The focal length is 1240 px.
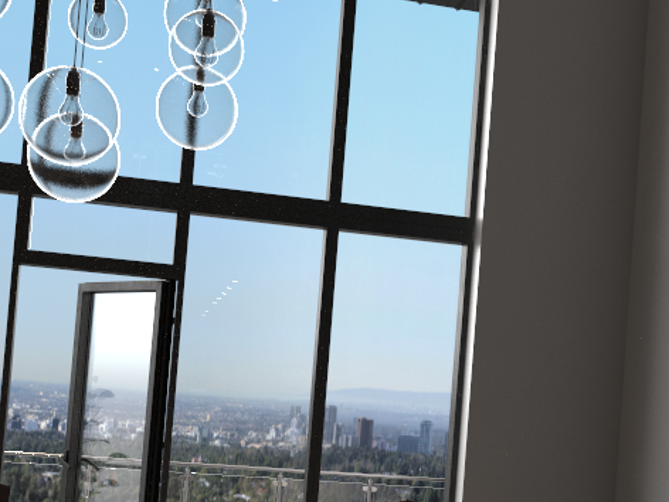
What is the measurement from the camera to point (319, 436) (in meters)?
7.17

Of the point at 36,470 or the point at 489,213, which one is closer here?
the point at 489,213

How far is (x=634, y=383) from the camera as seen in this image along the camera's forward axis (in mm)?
7185

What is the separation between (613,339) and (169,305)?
263 centimetres

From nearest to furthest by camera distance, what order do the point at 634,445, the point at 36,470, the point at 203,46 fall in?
the point at 203,46, the point at 634,445, the point at 36,470

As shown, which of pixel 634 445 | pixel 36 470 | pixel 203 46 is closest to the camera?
pixel 203 46

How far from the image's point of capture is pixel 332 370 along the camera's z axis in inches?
289

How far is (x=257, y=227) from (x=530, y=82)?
1842mm

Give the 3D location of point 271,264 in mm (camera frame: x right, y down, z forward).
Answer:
(-364, 86, 7358)

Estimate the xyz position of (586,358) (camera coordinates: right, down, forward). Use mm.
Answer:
(1509, 639, 7335)

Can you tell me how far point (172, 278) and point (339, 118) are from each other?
135 centimetres

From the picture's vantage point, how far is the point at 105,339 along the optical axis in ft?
24.9

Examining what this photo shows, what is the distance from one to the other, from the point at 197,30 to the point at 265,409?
4332 millimetres

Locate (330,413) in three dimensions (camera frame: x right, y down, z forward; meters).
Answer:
(-0.02, 0.96, 7.31)

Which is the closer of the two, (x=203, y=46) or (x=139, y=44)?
(x=203, y=46)

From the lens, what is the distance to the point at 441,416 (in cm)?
742

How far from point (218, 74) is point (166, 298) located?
4131 mm

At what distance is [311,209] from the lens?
288 inches

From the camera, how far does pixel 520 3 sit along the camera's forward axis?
24.7 ft

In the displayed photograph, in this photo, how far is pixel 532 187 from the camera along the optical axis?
7401 millimetres

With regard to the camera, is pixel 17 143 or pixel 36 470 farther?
pixel 36 470

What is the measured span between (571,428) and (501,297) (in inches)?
35.4

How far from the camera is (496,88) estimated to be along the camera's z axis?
293 inches
